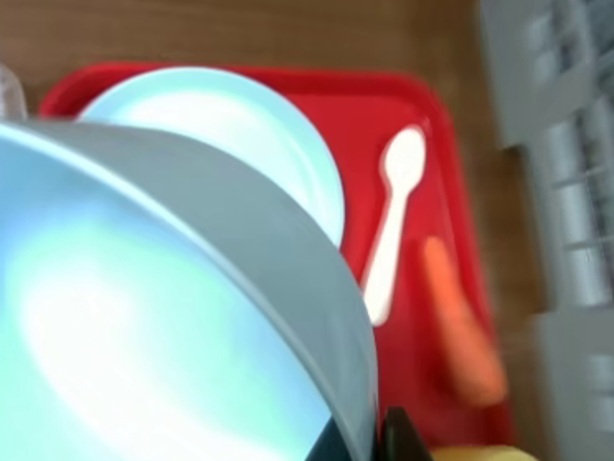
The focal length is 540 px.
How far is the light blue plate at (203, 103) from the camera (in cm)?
35.9
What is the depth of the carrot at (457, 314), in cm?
40.1
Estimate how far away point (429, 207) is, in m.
0.442
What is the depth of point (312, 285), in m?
0.087
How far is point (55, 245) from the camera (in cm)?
11.9
